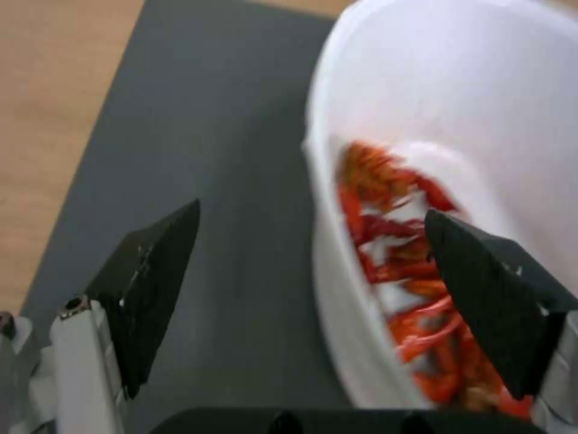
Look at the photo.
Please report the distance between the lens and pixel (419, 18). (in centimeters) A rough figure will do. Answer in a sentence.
Pixel (419, 18) sits 18 cm from the camera.
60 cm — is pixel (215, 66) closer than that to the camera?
Yes.
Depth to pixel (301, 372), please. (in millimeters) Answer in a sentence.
In camera coordinates, pixel (301, 372) has a depth of 170 mm.
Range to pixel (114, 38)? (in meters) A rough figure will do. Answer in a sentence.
Seen from the camera, pixel (114, 38) lies at a depth of 0.26 m.
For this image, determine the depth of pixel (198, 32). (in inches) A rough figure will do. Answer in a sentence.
Relative to the camera, pixel (198, 32) sits at a depth of 11 in.
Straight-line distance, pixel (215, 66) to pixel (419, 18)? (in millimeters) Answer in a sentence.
The segment joining pixel (215, 66) and pixel (419, 18) has a length of 168 mm.
